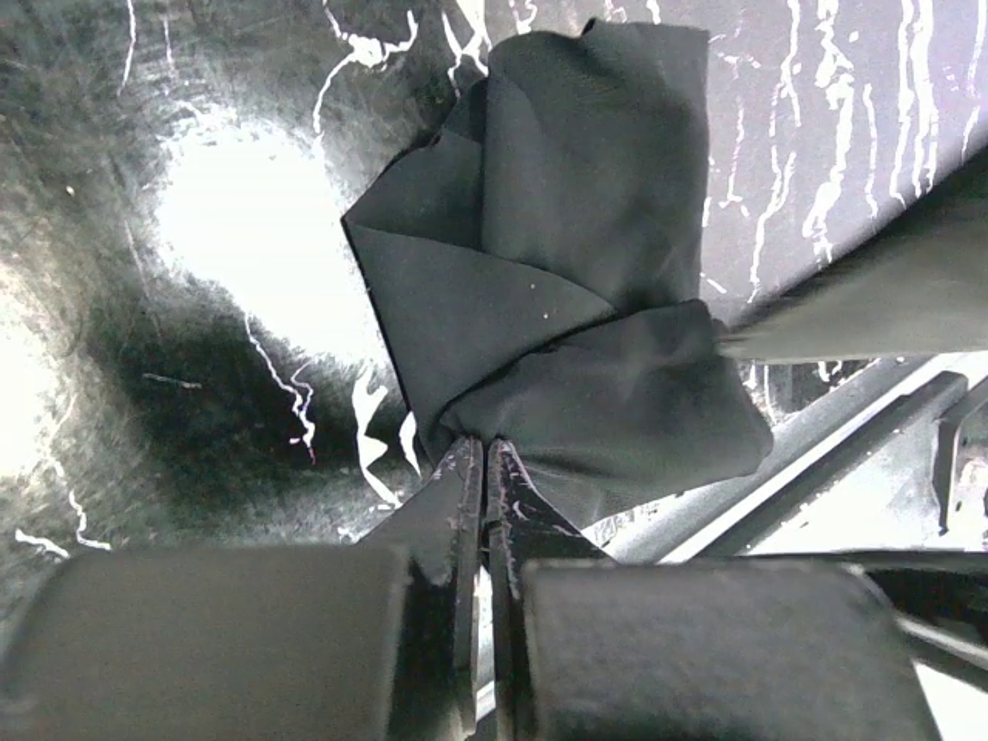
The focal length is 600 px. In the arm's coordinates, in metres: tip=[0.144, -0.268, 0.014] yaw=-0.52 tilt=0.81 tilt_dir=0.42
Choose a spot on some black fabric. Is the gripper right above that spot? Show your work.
Black fabric: at (527, 247)
Where the gripper would land: (473, 445)
Gap right in the picture ≈ 0.011 m
Gap up in the picture ≈ 0.050 m
Picture right, in the arm's axes = (cos(yaw), sin(yaw)) = (cos(-0.52), sin(-0.52)) = (0.868, -0.497)
Picture up, in the arm's axes = (-sin(yaw), cos(yaw)) = (0.497, 0.868)
Move = gap right × picture right + gap up × picture up = 0.011 × (0.868, -0.497) + 0.050 × (0.497, 0.868) = (0.034, 0.038) m
New position = tip + move = (0.144, -0.268) + (0.034, 0.038) = (0.178, -0.230) m
Distance to move = √(0.034² + 0.038²) = 0.051 m
Lined up (within 0.02 m)? 0.051 ≥ 0.02, so no
